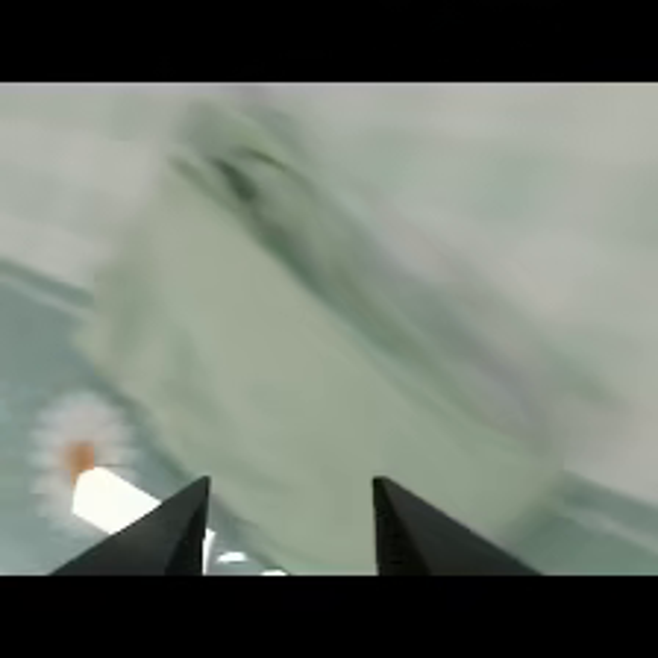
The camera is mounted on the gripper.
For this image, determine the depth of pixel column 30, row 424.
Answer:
584 millimetres
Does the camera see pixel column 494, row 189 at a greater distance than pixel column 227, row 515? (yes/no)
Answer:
No
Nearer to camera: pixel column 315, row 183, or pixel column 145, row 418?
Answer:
Pixel column 315, row 183
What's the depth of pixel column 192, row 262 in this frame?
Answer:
454 millimetres
